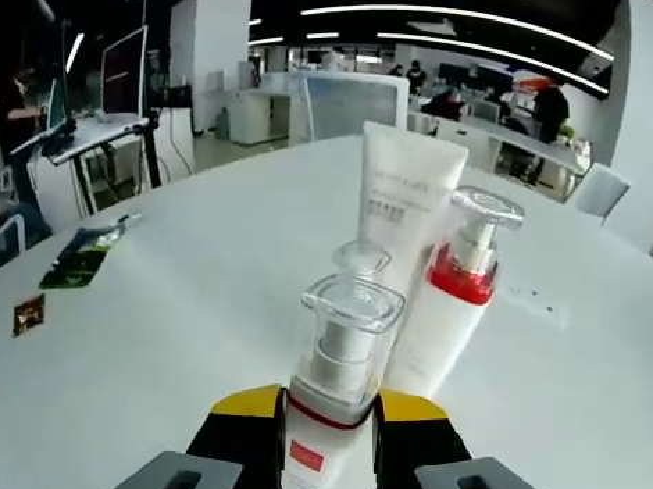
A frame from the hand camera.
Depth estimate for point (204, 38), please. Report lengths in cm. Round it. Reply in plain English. I'd estimate 332 cm.
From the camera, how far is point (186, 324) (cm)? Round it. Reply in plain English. I'd estimate 26 cm.
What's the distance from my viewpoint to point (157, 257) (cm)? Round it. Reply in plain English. 34 cm or so.
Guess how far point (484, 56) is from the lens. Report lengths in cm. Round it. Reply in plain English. Close to 424 cm.
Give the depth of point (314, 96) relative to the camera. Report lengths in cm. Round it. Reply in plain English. Point (314, 96) sits about 107 cm away.
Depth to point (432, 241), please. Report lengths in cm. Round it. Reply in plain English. The depth is 15 cm.
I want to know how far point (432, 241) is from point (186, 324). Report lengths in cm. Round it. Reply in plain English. It comes to 23 cm.
